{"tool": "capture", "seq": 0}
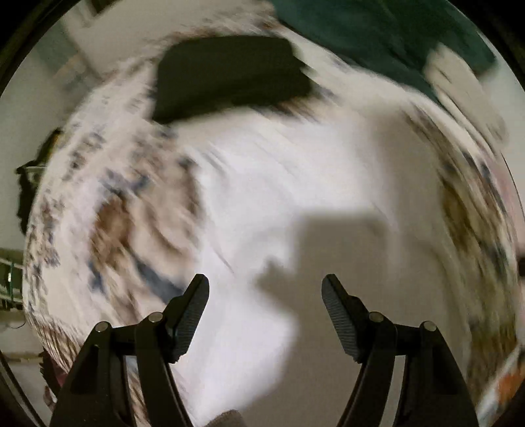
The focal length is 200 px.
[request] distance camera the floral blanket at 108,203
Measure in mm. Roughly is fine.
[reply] Around 306 mm.
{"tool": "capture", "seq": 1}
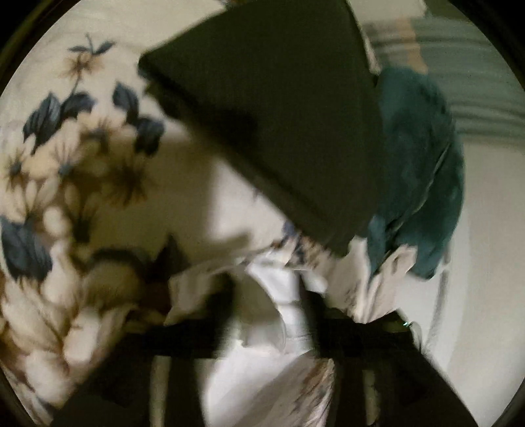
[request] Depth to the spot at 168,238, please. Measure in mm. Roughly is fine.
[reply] Around 121 mm.
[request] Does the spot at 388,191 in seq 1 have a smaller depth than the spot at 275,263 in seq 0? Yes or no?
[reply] No.
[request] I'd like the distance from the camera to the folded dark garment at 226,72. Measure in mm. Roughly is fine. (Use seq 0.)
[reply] Around 298 mm.
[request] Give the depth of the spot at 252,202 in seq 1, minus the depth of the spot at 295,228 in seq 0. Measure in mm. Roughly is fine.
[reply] -73 mm.
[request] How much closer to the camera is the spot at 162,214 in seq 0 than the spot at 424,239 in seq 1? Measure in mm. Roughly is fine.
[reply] 297 mm.
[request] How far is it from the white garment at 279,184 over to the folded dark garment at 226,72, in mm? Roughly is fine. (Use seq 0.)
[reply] Around 249 mm.
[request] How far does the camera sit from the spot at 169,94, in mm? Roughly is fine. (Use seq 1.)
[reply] Around 102 mm.
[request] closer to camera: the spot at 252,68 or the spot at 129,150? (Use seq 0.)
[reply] The spot at 252,68.
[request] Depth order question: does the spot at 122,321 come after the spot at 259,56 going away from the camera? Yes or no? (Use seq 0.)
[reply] No.
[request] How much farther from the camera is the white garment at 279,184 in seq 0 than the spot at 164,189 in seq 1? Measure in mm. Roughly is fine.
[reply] 157 mm.
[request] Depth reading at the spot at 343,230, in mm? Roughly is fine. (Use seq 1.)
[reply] Around 242 mm.
